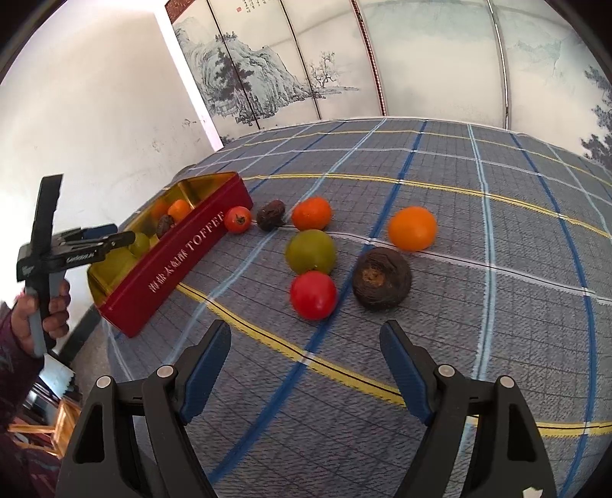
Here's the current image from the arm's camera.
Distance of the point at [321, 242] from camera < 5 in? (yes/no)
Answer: no
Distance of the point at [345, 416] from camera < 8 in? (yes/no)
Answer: yes
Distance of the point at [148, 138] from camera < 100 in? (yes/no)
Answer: yes
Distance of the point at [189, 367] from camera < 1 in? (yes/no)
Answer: no
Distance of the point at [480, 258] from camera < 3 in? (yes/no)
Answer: no
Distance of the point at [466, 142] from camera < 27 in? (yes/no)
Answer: yes
